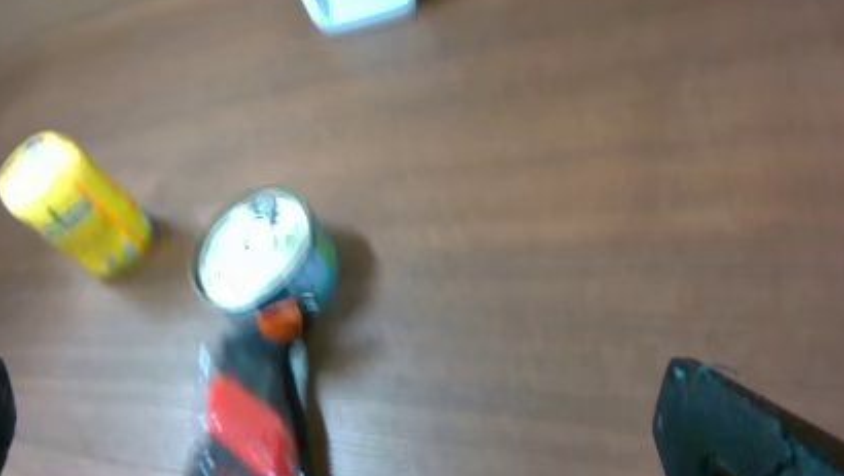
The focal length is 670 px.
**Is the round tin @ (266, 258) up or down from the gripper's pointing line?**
down

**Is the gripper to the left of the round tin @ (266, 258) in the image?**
no

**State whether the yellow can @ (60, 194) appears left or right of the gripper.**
left

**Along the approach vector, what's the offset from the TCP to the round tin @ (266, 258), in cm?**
21.9

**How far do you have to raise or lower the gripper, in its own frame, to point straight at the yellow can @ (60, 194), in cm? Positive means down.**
12.5

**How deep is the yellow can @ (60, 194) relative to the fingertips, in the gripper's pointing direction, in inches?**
11.1

